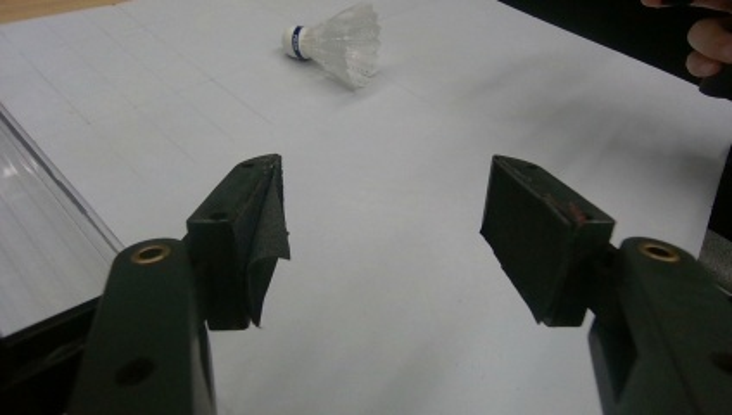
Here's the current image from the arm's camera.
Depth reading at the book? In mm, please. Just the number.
Not in frame.
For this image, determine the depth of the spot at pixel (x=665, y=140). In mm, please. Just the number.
375
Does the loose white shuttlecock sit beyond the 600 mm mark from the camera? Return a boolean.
False
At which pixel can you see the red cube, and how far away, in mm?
No red cube visible.
